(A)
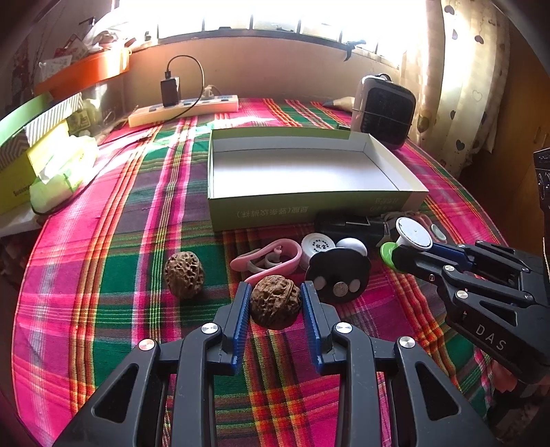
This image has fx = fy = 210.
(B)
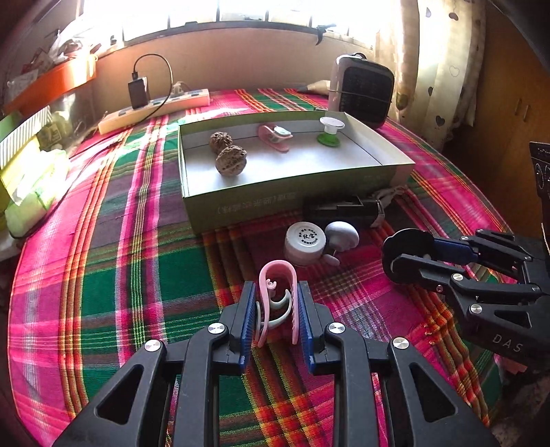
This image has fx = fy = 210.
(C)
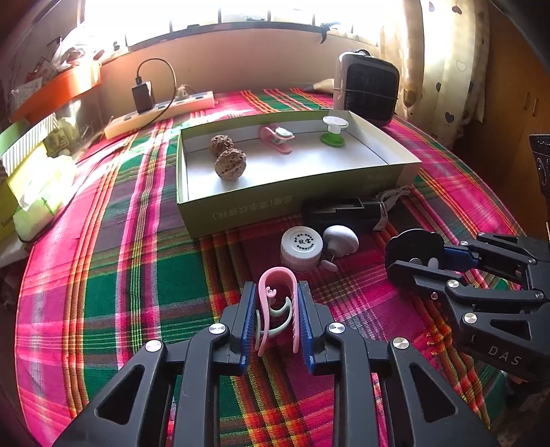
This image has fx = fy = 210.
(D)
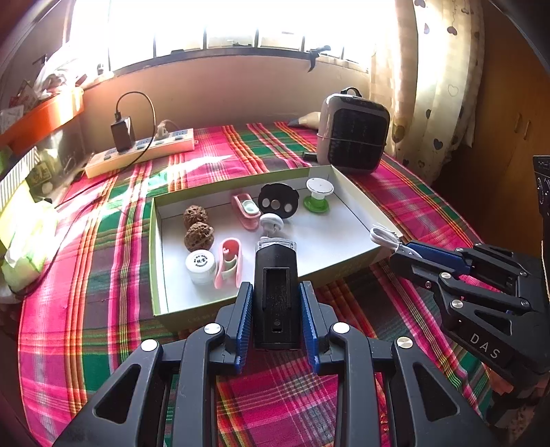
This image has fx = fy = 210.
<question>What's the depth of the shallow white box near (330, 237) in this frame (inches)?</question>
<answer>9.2</answer>
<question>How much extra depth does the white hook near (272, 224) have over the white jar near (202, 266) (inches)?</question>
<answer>1.7</answer>
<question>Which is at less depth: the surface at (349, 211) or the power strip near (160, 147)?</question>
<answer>surface at (349, 211)</answer>
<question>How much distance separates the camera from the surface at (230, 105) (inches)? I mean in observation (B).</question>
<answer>14.2</answer>
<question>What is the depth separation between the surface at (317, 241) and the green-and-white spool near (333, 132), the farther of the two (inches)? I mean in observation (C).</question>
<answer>4.3</answer>
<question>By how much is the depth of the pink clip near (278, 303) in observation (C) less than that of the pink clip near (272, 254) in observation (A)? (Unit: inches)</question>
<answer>1.2</answer>
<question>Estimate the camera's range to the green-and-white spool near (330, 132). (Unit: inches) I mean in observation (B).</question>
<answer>9.8</answer>
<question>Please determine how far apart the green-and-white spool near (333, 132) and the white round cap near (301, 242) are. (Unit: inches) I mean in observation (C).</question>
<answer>7.2</answer>
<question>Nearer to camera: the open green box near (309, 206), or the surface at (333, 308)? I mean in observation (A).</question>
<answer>surface at (333, 308)</answer>
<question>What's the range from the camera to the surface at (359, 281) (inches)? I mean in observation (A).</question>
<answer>5.4</answer>
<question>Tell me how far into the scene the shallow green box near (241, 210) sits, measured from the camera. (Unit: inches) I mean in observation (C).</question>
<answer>5.8</answer>
